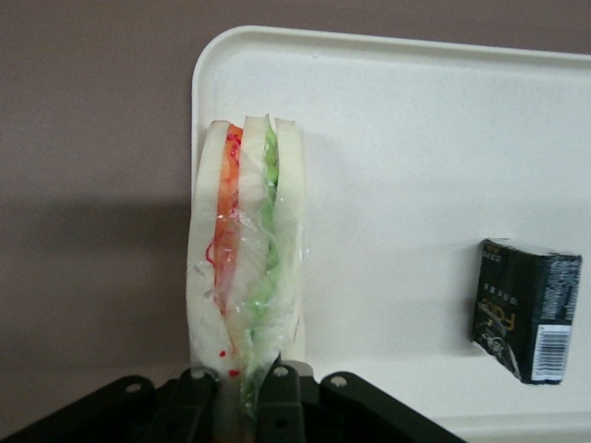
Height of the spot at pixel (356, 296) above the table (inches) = 0.0
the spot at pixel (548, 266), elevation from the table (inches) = 2.3
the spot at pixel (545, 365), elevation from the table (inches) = 2.3
